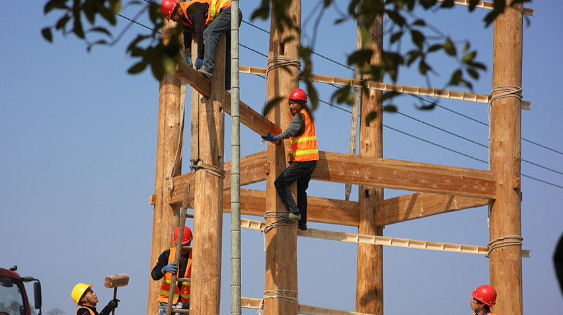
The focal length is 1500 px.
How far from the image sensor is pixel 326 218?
25.6 meters

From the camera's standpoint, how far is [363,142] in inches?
1014

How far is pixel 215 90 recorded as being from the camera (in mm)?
16656

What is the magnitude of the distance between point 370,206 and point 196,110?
346 inches

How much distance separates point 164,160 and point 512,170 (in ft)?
17.3

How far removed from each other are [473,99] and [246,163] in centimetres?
366

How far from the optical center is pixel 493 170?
70.1 feet

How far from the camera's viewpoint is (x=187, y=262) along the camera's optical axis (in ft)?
58.0

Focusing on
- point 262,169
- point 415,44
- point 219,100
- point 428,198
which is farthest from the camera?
point 428,198

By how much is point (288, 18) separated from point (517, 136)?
1441 centimetres

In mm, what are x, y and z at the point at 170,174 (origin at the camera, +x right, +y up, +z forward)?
(-1638, -254, 22185)

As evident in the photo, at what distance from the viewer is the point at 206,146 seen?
16374 mm

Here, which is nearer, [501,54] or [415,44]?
[415,44]

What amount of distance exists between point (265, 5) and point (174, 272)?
32.6 feet

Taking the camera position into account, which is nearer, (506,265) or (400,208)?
(506,265)

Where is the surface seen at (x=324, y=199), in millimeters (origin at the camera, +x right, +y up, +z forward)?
(739, -722, 25594)

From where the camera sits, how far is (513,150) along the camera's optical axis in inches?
836

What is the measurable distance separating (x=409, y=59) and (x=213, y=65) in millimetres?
9181

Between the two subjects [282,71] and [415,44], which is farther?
[282,71]

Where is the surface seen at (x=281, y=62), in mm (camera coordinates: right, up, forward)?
(-4, 1220, 19220)

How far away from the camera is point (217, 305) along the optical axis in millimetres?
16044

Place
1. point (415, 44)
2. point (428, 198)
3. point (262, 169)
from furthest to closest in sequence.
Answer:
point (428, 198), point (262, 169), point (415, 44)

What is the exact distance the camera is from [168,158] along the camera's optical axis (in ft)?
74.4
